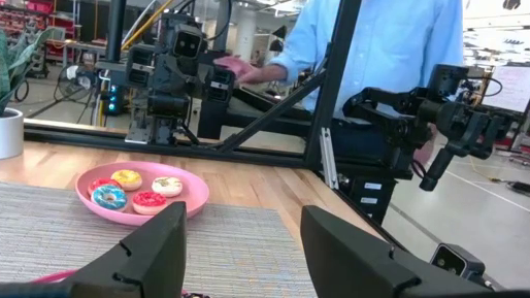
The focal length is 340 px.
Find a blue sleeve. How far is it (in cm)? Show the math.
Pixel: (443, 53)
Opposite edges: (432, 28), (462, 32)
Size in pixels = sqrt((462 - 432)^2 + (32 - 28)^2) = 30 px
Physical size ≈ 7.3 cm
Distance = focal length * physical size / size in pixels = 340 * 7.3 / 30 = 82.7 cm
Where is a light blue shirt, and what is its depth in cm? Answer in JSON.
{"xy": [408, 28], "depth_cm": 85.0}
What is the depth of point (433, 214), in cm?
240.1
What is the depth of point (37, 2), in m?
3.751
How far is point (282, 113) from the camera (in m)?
0.788
